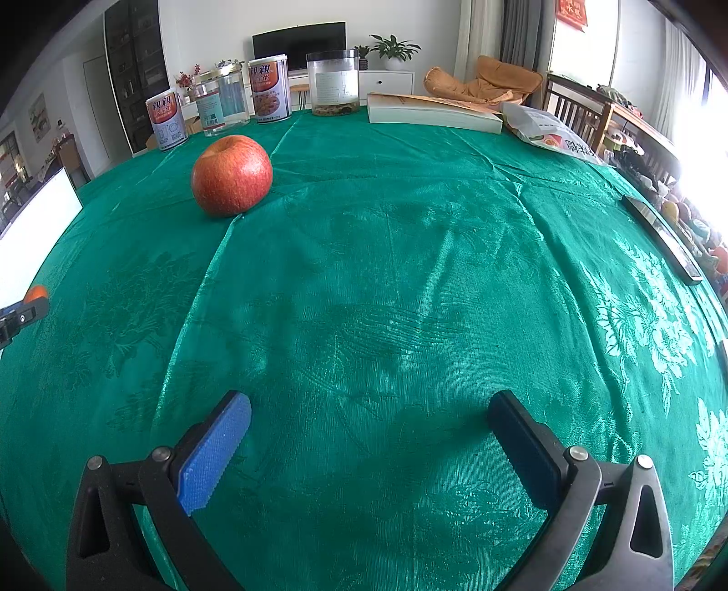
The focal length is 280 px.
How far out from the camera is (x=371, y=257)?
161mm

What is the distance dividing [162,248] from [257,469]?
0.613 ft

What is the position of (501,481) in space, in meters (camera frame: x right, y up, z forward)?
(0.054, -0.068, 0.089)

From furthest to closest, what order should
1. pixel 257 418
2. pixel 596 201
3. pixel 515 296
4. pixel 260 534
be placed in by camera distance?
pixel 596 201 > pixel 515 296 > pixel 257 418 > pixel 260 534

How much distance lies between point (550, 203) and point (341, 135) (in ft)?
0.822

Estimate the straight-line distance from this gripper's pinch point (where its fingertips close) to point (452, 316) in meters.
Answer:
0.054

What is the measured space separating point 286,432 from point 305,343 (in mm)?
43

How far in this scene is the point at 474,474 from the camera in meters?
0.092

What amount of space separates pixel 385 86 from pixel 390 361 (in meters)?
2.765

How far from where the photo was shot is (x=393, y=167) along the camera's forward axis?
0.234 m

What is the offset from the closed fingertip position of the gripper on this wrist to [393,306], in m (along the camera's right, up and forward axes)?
(0.011, 0.040, 0.011)

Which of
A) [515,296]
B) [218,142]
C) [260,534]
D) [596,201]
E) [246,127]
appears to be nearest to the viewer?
[260,534]

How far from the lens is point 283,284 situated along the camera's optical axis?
0.491ft

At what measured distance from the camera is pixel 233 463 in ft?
0.308

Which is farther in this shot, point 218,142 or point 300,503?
point 218,142

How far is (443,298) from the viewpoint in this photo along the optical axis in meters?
0.143

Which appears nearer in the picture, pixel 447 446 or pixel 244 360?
pixel 447 446

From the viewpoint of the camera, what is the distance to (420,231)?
0.176 meters

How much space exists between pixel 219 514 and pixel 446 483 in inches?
3.65

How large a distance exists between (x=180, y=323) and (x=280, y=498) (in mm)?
109

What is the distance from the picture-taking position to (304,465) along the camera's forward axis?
96mm

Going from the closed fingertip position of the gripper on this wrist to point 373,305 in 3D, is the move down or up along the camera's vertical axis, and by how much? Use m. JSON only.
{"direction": "up", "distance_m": 0.040}

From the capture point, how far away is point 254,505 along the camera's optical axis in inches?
3.31

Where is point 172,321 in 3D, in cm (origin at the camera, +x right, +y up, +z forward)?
(-11.5, -0.5, 13.5)

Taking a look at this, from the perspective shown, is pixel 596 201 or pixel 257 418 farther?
pixel 596 201

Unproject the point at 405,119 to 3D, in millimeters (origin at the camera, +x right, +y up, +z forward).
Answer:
(53, 277, 329)

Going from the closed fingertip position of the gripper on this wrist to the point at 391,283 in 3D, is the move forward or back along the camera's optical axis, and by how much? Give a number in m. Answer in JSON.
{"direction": "forward", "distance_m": 0.020}
